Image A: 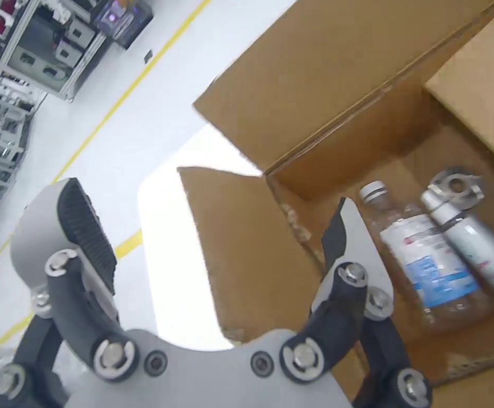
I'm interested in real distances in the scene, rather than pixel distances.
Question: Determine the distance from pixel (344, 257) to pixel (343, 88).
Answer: 21.2 centimetres

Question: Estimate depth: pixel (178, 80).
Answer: 170.6 centimetres

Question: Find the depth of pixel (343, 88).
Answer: 24.9 centimetres

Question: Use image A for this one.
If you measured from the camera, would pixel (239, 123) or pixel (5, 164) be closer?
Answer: Pixel (239, 123)

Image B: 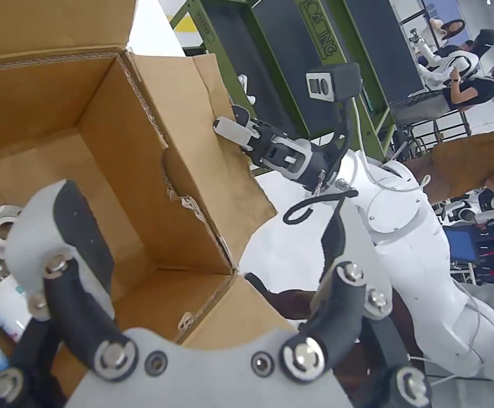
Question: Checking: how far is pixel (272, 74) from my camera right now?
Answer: 110.7 centimetres

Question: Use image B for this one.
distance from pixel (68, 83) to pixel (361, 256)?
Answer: 25.7 centimetres

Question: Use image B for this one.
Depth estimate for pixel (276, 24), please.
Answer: 100.0 centimetres

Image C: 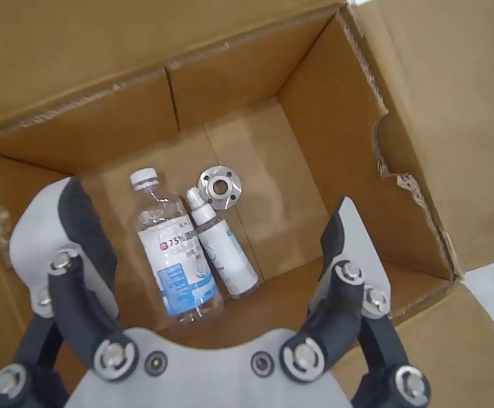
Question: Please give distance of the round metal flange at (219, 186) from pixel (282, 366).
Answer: 26.1 centimetres

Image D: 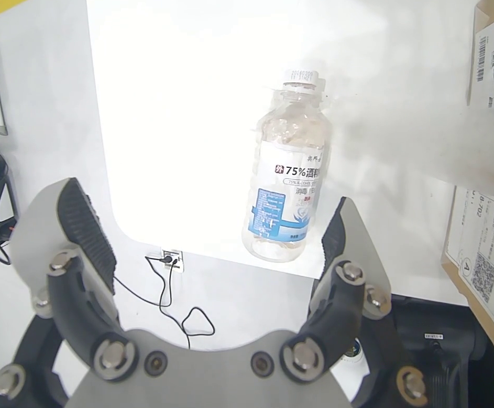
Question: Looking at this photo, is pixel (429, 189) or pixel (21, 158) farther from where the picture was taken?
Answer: Pixel (21, 158)

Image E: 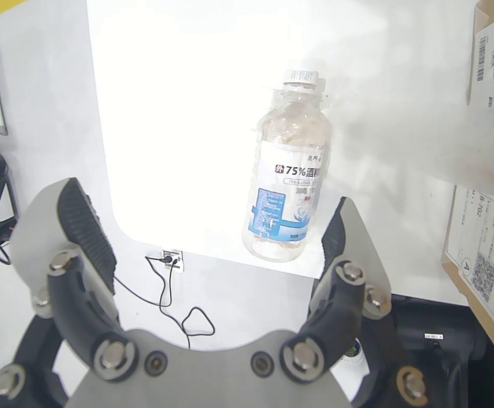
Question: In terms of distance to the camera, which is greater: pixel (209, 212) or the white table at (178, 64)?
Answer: Pixel (209, 212)

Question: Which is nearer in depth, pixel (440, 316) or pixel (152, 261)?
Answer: Pixel (440, 316)

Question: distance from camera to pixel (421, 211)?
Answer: 26.2 centimetres

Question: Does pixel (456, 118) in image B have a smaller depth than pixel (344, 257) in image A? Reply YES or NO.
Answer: NO

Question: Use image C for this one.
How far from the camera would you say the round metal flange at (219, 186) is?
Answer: 31.0 centimetres

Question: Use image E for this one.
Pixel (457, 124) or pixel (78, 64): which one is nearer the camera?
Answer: Pixel (457, 124)

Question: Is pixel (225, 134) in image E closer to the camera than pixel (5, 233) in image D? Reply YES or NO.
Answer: YES

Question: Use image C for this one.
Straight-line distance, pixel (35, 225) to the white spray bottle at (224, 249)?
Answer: 22.6 centimetres

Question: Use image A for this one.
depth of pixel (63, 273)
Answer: 6.6 centimetres

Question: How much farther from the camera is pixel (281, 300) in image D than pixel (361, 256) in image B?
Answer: 94.6 centimetres

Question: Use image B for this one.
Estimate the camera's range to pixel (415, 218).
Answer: 35.3 centimetres

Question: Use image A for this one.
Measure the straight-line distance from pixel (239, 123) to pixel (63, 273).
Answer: 22.3 centimetres

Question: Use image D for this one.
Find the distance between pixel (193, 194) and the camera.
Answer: 32.8 centimetres

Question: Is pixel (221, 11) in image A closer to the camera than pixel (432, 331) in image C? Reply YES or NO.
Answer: NO

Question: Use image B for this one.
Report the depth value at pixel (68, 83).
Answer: 19.5 centimetres

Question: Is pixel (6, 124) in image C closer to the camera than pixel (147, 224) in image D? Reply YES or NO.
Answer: YES

